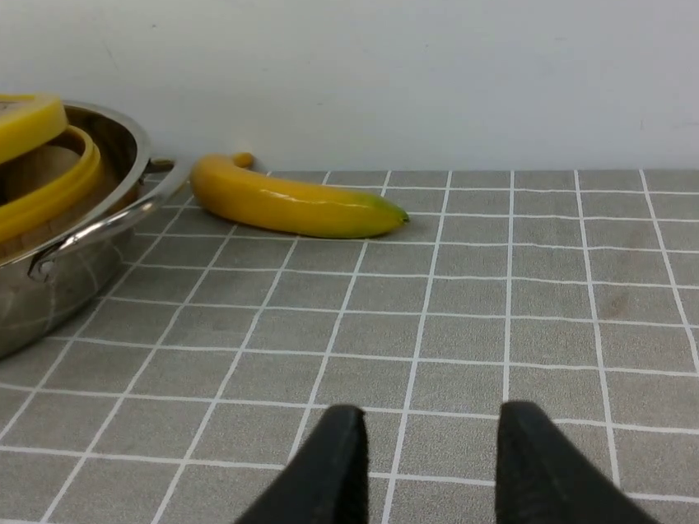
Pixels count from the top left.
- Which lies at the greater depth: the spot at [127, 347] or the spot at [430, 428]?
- the spot at [127, 347]
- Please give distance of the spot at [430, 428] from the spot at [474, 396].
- 30 mm
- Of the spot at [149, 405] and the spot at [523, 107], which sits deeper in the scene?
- the spot at [523, 107]
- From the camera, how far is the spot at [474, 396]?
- 361 mm
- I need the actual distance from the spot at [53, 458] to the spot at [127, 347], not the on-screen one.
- 83 mm
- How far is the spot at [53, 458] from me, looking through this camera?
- 351 mm
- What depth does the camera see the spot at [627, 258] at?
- 458 mm
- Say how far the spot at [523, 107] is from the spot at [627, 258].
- 150 mm
